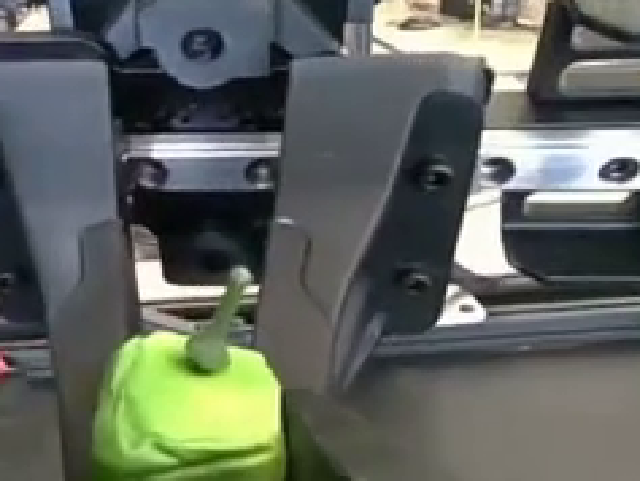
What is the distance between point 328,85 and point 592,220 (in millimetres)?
78

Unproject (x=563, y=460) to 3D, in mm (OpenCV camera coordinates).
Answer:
(124, 117, 497)

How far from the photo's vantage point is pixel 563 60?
0.171 m

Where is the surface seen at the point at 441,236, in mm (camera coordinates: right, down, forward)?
(20, 0, 162)

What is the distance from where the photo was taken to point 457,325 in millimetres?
598

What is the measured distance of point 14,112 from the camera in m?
0.142

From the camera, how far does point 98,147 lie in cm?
14.4

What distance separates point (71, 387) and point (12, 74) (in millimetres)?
53

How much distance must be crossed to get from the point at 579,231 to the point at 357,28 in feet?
0.213

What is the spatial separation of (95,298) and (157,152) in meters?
0.041

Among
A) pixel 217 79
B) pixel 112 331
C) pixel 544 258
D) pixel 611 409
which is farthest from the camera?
pixel 611 409

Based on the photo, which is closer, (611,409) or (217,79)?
(217,79)

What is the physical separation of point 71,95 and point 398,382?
17.57 inches

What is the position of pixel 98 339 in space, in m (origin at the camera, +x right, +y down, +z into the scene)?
(-0.034, 0.015, 0.131)

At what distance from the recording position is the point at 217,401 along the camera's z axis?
10.7 cm

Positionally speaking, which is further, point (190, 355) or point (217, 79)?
point (217, 79)

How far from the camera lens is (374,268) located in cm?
15.3

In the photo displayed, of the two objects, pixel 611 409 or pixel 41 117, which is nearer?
pixel 41 117

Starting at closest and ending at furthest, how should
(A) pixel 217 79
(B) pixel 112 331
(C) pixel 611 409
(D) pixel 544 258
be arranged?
(B) pixel 112 331 < (A) pixel 217 79 < (D) pixel 544 258 < (C) pixel 611 409

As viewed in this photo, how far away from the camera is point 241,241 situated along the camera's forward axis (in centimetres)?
18.3

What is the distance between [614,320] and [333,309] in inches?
20.42

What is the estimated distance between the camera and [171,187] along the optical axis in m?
0.171

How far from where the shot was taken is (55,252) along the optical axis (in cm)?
14.2
